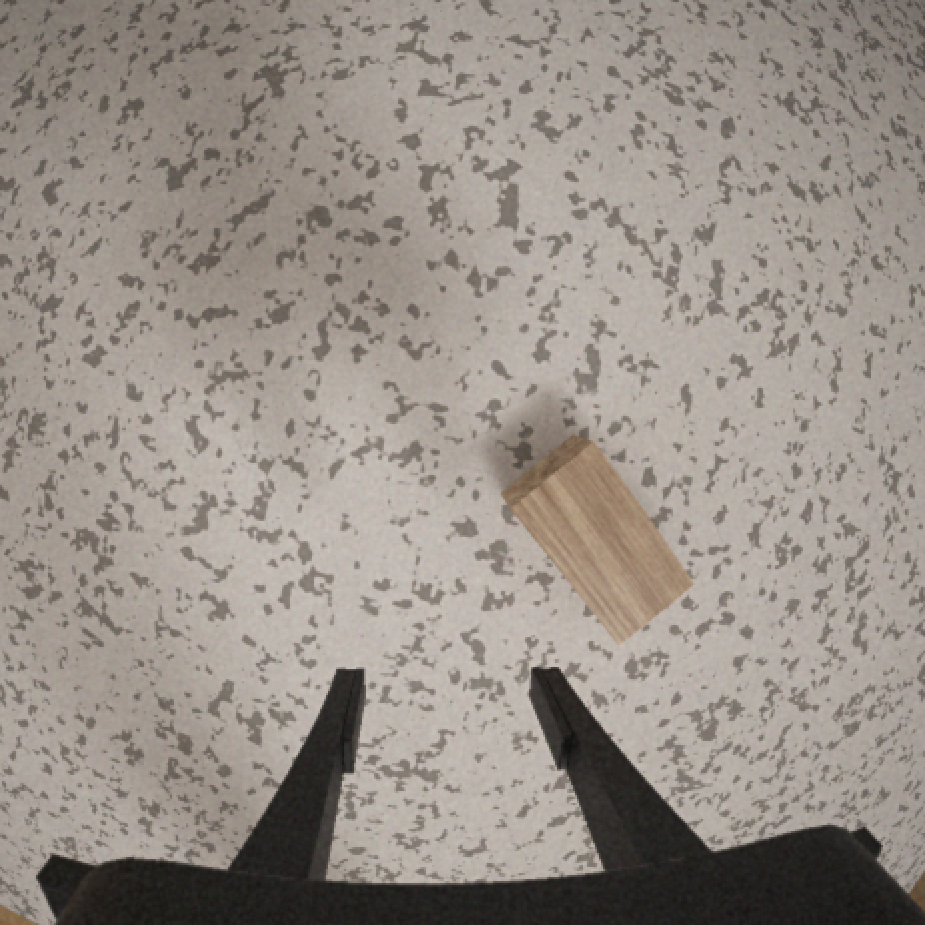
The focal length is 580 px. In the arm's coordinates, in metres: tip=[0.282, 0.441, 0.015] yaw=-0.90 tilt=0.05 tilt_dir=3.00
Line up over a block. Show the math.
Block: at (598, 536)
Going straight down, the gripper lands at: (443, 590)
Offset right in the image ≈ 0.048 m
Offset up in the image ≈ 0.028 m
Image right, in the arm's axes = (cos(yaw), sin(yaw)) = (cos(-0.90), sin(-0.90)) = (0.622, -0.783)
Image up, in the arm's axes = (-sin(yaw), cos(yaw)) = (0.783, 0.622)
Move = offset right × image right + offset up × image up = 0.048 × (0.622, -0.783) + 0.028 × (0.783, 0.622) = (0.052, -0.020) m
New position = tip + move = (0.282, 0.441) + (0.052, -0.020) = (0.334, 0.421) m
Length of the move = √(0.052² + (-0.020)²) = 0.056 m
Lined up already (within 0.02 m)? 0.056 ≥ 0.02, so no
